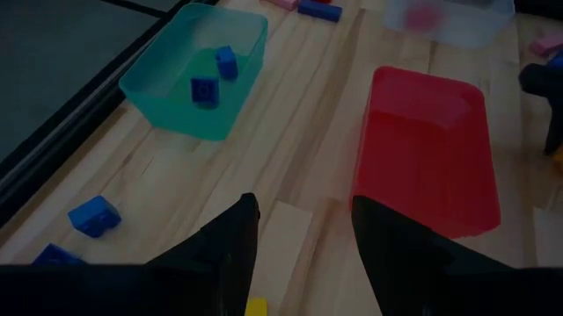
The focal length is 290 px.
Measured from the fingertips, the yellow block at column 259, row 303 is 7 inches away.
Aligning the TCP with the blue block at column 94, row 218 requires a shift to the left.
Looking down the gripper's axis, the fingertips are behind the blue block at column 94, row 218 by 5 inches.
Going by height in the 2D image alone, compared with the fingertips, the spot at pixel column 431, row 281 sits lower.
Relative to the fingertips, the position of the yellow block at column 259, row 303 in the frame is lower.
